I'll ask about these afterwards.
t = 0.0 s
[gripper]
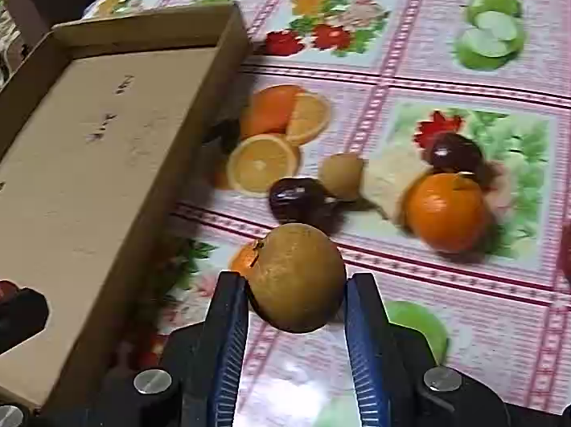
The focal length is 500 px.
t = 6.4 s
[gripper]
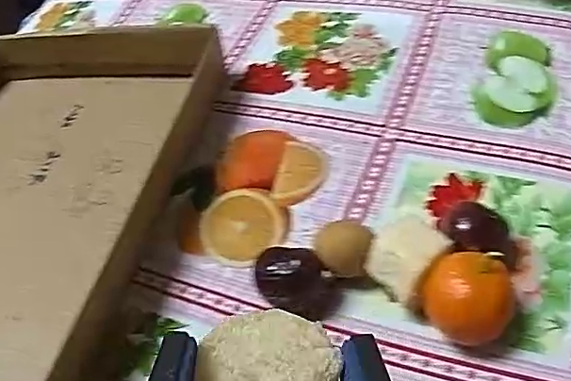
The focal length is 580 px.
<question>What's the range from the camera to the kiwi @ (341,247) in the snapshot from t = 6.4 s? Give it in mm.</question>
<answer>Maybe 237 millimetres.</answer>
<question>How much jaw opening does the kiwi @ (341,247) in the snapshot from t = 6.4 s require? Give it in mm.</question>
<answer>The kiwi @ (341,247) in the snapshot from t = 6.4 s: about 24 millimetres.</answer>
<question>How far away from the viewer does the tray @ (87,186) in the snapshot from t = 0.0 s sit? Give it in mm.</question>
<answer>311 millimetres.</answer>
